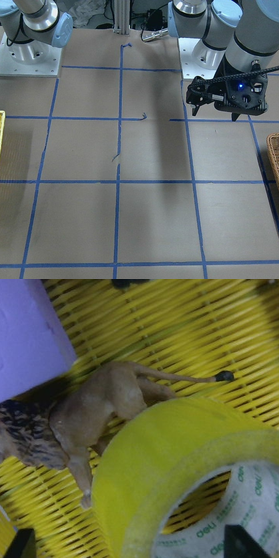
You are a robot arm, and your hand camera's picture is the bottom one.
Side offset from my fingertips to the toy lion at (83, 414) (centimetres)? Left: 2.3 centimetres.
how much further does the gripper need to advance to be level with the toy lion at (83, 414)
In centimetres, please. Approx. 0.9 centimetres.
